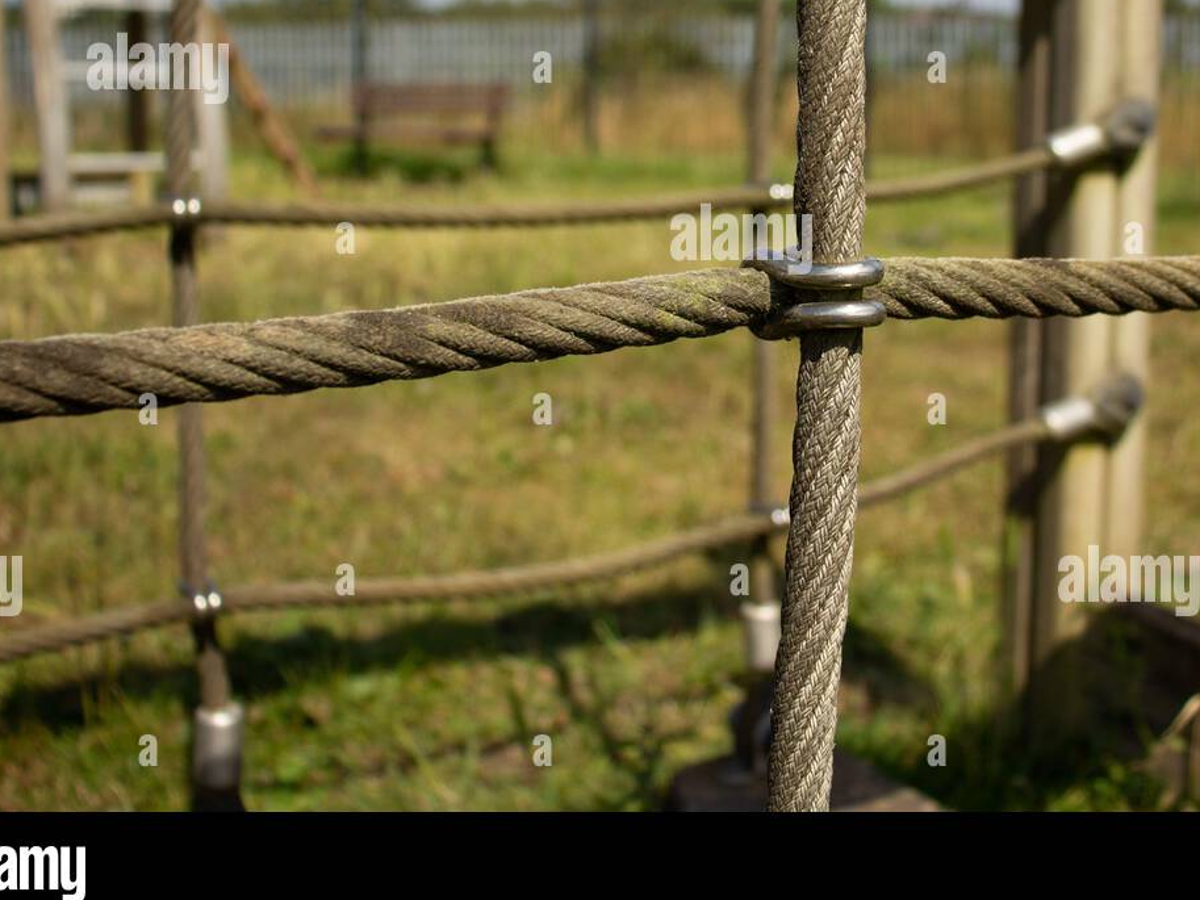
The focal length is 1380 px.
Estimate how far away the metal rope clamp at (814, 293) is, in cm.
87.8
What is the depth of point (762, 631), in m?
2.170
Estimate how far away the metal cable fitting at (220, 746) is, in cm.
187.4
